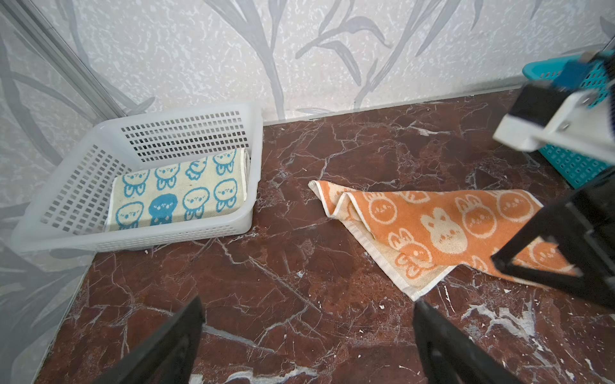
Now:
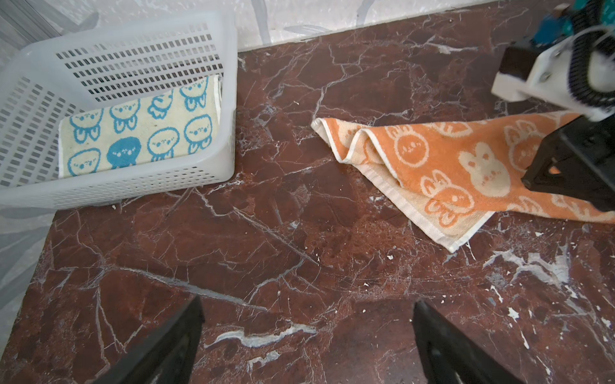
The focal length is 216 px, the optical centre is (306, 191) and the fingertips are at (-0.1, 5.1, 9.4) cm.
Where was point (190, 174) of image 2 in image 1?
[218, 228]
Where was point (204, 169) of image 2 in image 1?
[230, 224]
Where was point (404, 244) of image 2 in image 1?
[394, 295]
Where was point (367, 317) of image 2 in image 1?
[362, 362]
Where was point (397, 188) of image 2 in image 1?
[373, 241]
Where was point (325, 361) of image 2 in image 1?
out of view
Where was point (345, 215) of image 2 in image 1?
[343, 268]
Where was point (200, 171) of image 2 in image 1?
[227, 226]
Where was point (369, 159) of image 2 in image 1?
[352, 217]
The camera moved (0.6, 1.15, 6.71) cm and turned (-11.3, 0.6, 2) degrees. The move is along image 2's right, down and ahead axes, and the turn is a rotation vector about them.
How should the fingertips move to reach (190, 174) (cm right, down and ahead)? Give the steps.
Match in image 1: (218, 228)
Lens distortion: small
With the camera's turn undone = (218, 228) rotated by (11.3, -0.6, -2) degrees = (217, 188)
Shift in x = 217 − 190 = 27 px
Pixels from centre = 217 − 306 = -89 px
Depth = (focal length × move right − pixels from centre × move ahead) ÷ shift = (216 × 0.6 − (-89) × 6.71) ÷ 27 = (129.6 − (-597.19)) ÷ 27 = 726.79 ÷ 27 = 26.9 cm
Right of the camera = (x − centre x) × depth ÷ focal length = (190 − 306) × 26.9 ÷ 216 = -14.4 cm
Down from the camera = (y − centre y) × depth ÷ focal length = (174 − 191) × 26.9 ÷ 216 = -2.1 cm
Offset = (right, down, depth) − fingertips = (-14.4, -2.1, 26.9) − (-0.1, 5.1, 9.4) = (-14.3, -7.2, 17.5) cm
Is that point where the fingertips would close? no
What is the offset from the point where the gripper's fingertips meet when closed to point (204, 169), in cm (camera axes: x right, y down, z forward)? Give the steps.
Match in image 1: (230, 224)
Lens distortion: small
With the camera's turn undone = (230, 224) rotated by (11.3, -0.6, -2) degrees = (229, 184)
Shift in x = 229 − 204 = 25 px
Pixels from centre = 229 − 306 = -77 px
Depth = (focal length × move right − pixels from centre × move ahead) ÷ shift = (216 × 0.6 − (-77) × 6.71) ÷ 25 = (129.6 − (-516.67)) ÷ 25 = 646.27 ÷ 25 = 25.9 cm
Right of the camera ≈ -12.3 cm
Down from the camera ≈ -2.5 cm
Offset = (right, down, depth) − fingertips = (-12.3, -2.5, 25.9) − (-0.1, 5.1, 9.4) = (-12.2, -7.6, 16.5) cm
Is that point where the fingertips would close? no
